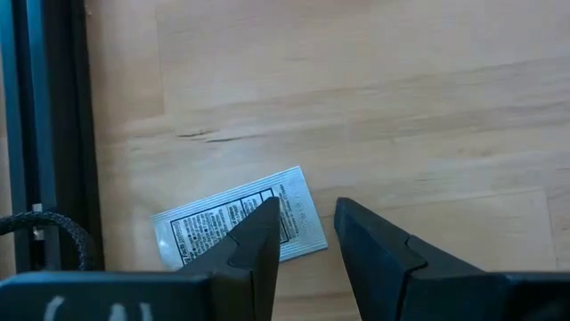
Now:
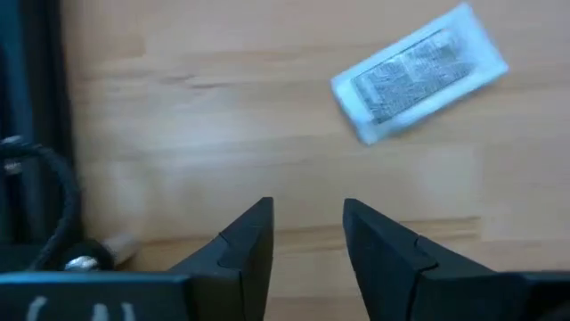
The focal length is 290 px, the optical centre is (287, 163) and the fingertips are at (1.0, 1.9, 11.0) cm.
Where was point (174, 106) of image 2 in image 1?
[192, 161]
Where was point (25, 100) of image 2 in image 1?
[49, 166]
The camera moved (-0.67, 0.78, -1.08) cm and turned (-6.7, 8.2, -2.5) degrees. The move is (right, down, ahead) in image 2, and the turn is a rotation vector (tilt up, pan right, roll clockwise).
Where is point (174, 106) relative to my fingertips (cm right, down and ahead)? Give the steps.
In image 1: (192, 161)
Lens distortion: small
Corrected for the turn = (192, 161) rotated by (6.7, -8.2, 2.5) degrees = (143, 120)
Disparity in x = 143 - 174 = -31 px
Pixels from centre = 143 - 287 = -144 px
Depth = (focal length * move right - pixels from centre * move ahead) / disparity = (290 * (-0.67) - (-144) * (-1.08)) / (-31) = (-194.3 - 155.52) / (-31) = -349.82 / (-31) = 11.3 cm
Right of the camera = (x - centre x) * depth / focal length = (174 - 287) * 11.3 / 290 = -4.4 cm
Down from the camera = (y - centre y) * depth / focal length = (106 - 163) * 11.3 / 290 = -2.2 cm
From the fingertips = (right, down, depth) - fingertips = (-4.4, -2.2, 11.3) - (1.0, 1.9, 11.0) = (-5.4, -4.1, 0.3) cm
If I closed now, would that point be between the fingertips? no
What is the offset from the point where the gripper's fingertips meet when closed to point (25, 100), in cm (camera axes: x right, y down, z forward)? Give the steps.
In image 1: (49, 166)
Lens distortion: small
Corrected for the turn = (49, 166) rotated by (6.7, -8.2, 2.5) degrees = (-32, 117)
Disparity in x = -32 - 25 = -57 px
Pixels from centre = -32 - 287 = -319 px
Depth = (focal length * move right - pixels from centre * move ahead) / disparity = (290 * (-0.67) - (-319) * (-1.08)) / (-57) = (-194.3 - 344.52) / (-57) = -538.82 / (-57) = 9.5 cm
Right of the camera ~ -8.7 cm
Down from the camera ~ -2.1 cm
From the fingertips = (right, down, depth) - fingertips = (-8.7, -2.1, 9.5) - (1.0, 1.9, 11.0) = (-9.7, -4.0, -1.5) cm
If I closed now, would that point be between the fingertips? no
